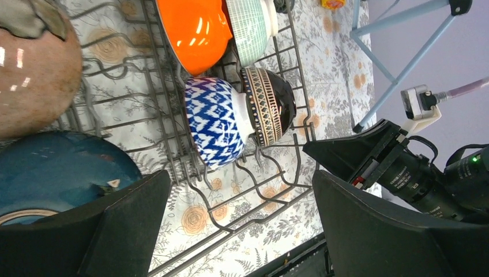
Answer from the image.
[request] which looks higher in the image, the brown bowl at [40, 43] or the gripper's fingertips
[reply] the brown bowl at [40, 43]
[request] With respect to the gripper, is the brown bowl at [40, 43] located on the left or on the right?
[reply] left
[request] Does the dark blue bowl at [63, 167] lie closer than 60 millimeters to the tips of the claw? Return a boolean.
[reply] false
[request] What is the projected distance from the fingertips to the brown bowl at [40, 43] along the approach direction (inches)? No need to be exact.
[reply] 3 inches
